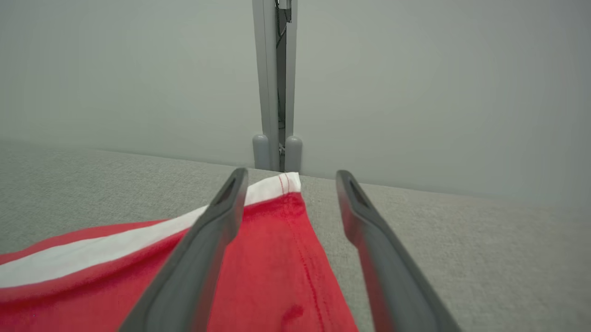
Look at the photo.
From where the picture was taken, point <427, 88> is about 0.409 m away.
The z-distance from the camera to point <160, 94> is 0.502 m.
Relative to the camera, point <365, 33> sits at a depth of 0.376 m.
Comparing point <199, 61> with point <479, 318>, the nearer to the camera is point <479, 318>.
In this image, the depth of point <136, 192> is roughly 0.228 m.
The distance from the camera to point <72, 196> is 0.225 m.
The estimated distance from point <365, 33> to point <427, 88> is 0.152 m.
